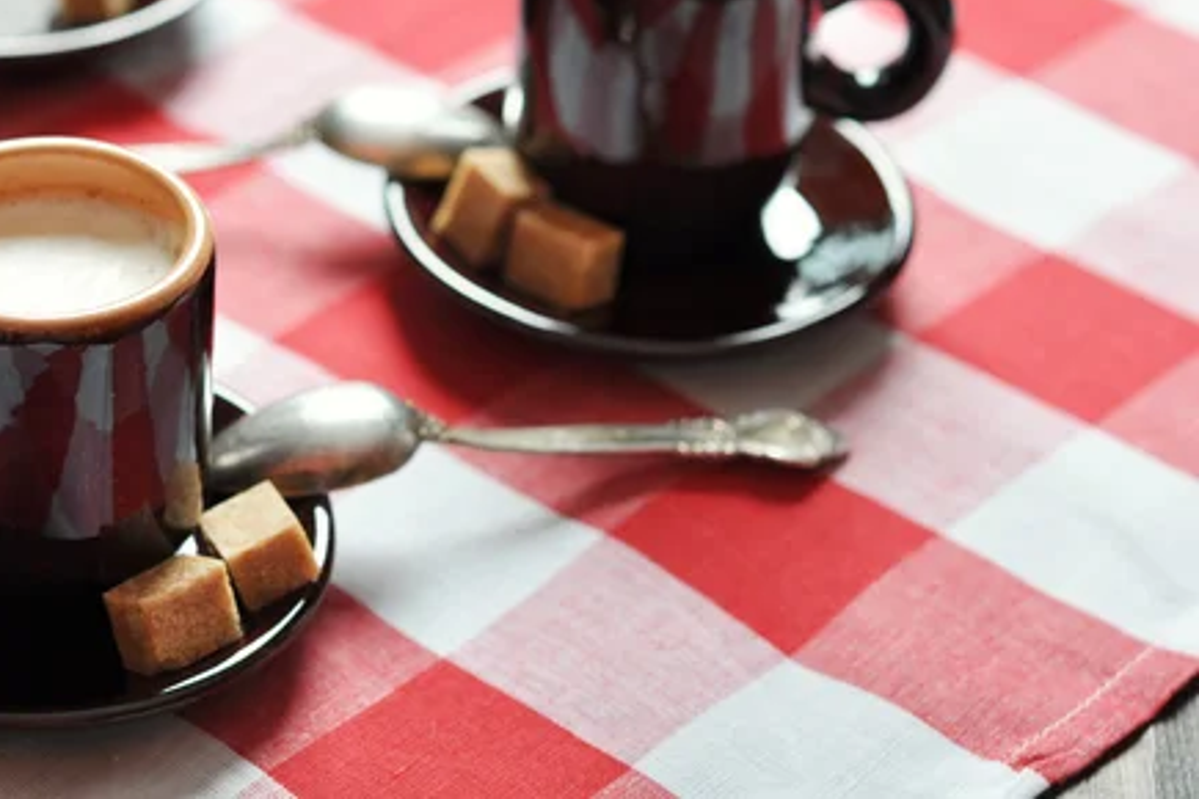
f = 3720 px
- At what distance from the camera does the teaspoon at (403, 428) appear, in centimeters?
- 75.1 centimeters
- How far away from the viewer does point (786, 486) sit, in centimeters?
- 77.2 centimeters
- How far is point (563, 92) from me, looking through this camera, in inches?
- 31.6 inches
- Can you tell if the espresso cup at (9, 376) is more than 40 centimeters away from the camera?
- Yes
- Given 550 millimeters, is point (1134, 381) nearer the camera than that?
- No
